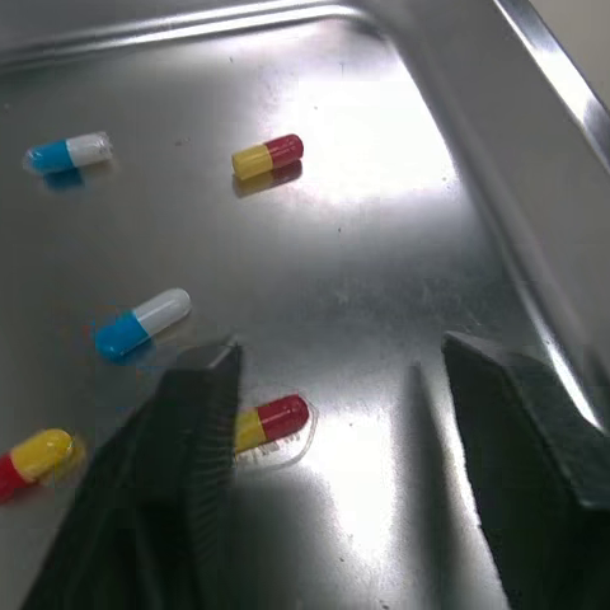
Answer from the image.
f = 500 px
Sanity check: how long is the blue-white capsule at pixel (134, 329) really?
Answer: 0.023 m.
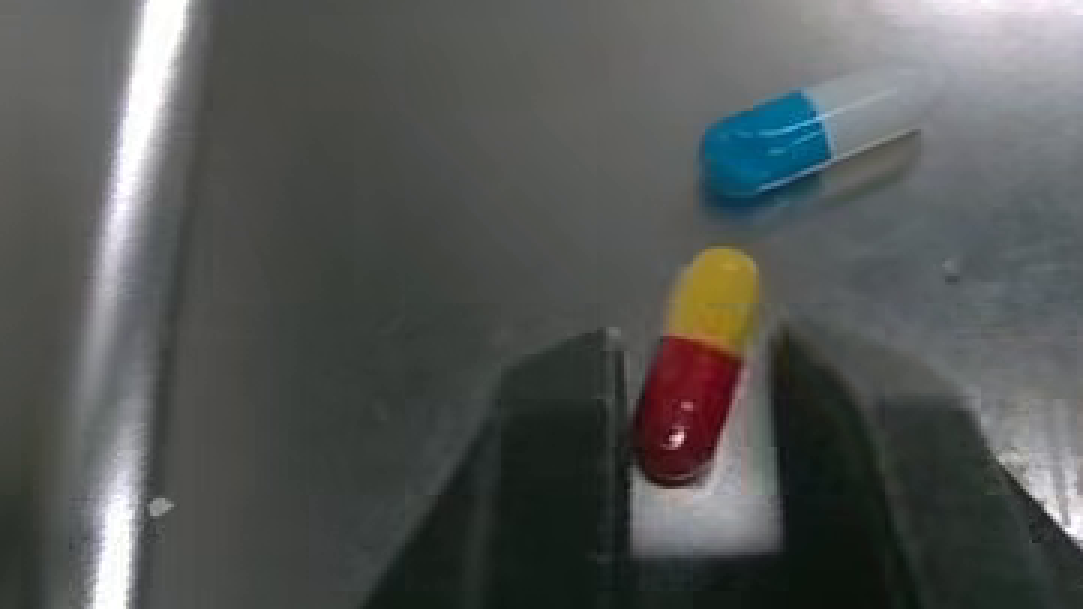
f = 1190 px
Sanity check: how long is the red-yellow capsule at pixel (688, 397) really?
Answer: 0.021 m.
